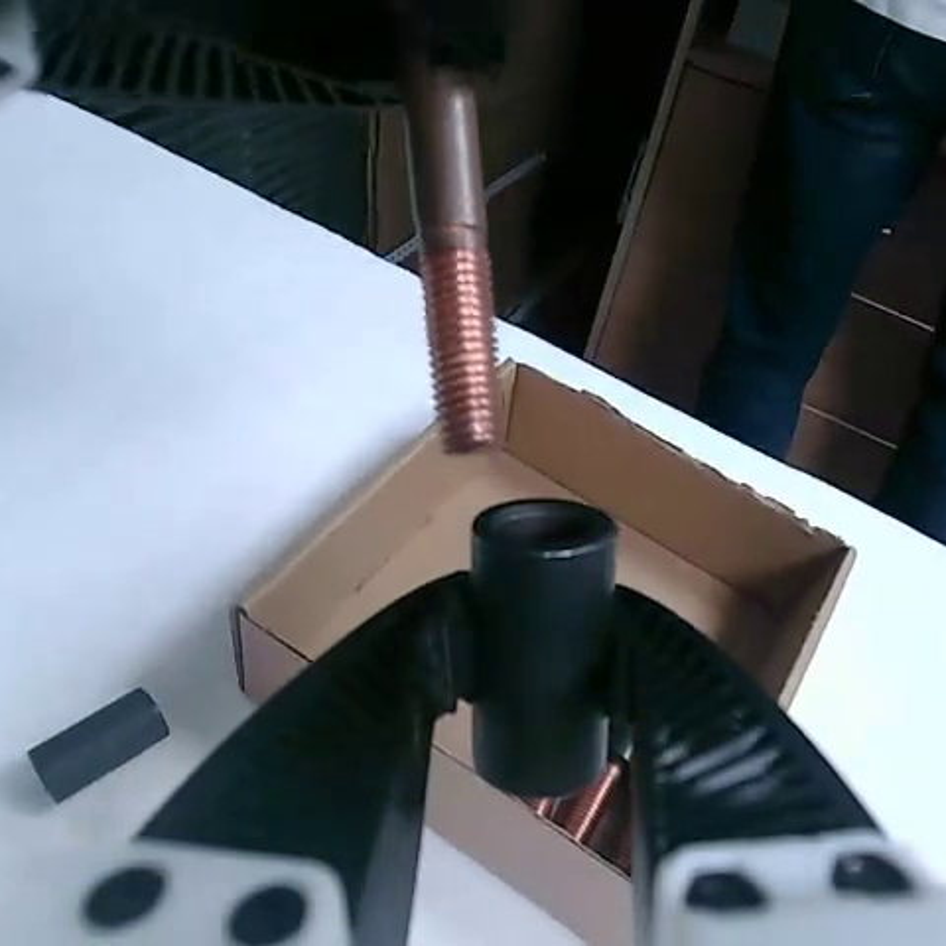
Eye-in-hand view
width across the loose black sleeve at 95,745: 1.8 cm
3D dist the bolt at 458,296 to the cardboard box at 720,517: 24.9 cm
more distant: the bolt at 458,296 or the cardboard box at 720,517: The cardboard box
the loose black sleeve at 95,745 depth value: 26.1 cm
